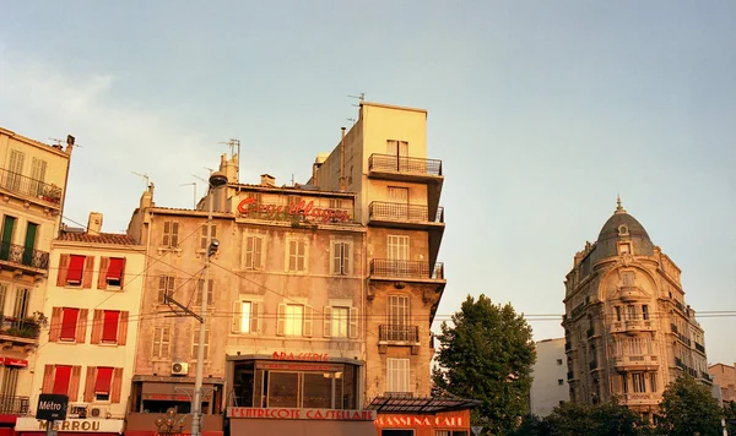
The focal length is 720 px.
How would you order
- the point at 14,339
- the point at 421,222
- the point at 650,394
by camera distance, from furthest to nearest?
the point at 650,394 → the point at 421,222 → the point at 14,339

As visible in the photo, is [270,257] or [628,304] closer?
[270,257]

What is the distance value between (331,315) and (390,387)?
5156 mm

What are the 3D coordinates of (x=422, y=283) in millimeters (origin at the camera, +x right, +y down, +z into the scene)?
(3145, 3781, 41750)

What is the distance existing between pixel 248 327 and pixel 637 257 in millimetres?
52375

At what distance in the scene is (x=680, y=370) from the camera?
7731 cm

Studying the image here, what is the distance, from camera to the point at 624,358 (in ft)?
249

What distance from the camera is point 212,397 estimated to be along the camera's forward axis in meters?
37.9

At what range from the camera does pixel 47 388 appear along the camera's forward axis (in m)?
36.7

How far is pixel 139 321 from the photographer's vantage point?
127ft

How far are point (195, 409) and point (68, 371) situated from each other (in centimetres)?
1497

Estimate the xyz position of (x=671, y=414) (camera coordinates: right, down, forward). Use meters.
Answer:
(24.96, 16.19, 59.59)

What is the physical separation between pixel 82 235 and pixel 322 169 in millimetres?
17966

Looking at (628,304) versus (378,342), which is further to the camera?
(628,304)

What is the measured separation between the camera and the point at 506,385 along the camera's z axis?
52.8 m

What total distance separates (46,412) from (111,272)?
17.6 m

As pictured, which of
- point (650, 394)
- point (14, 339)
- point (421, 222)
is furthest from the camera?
point (650, 394)

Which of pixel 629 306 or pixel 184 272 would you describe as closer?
pixel 184 272

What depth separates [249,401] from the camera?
3797 cm

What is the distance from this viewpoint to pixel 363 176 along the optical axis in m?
43.7

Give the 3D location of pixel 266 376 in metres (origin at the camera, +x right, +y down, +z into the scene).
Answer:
(-5.34, 8.38, 38.25)

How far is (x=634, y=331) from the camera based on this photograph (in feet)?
249

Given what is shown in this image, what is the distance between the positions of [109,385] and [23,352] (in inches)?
178
